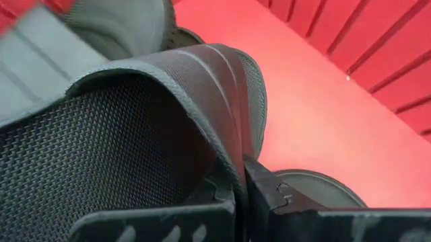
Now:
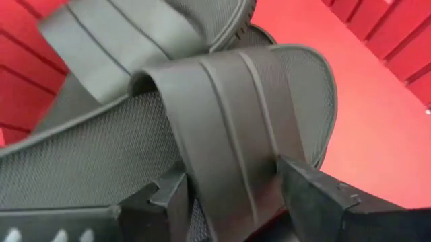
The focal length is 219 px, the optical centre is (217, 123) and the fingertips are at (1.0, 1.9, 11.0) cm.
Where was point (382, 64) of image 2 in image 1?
[325, 57]
